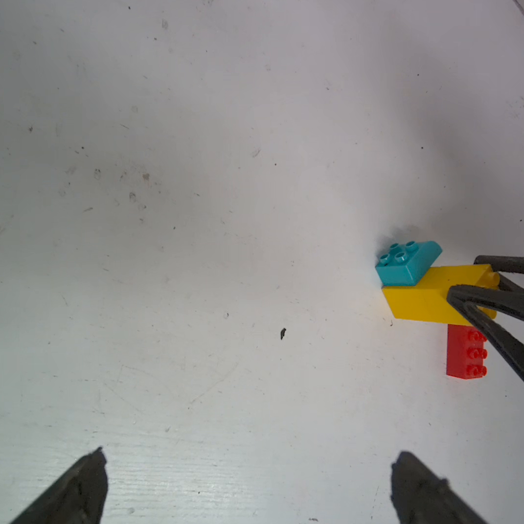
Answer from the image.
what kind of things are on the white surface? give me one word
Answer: blocks
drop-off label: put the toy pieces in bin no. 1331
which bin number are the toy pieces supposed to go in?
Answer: they're supposed to go in bin no. 1331.
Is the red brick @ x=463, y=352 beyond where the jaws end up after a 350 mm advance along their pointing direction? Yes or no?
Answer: No
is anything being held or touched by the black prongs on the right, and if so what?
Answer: a yellow block
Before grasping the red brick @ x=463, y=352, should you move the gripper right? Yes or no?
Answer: Yes
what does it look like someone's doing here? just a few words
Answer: picking up or stacking toy blocks
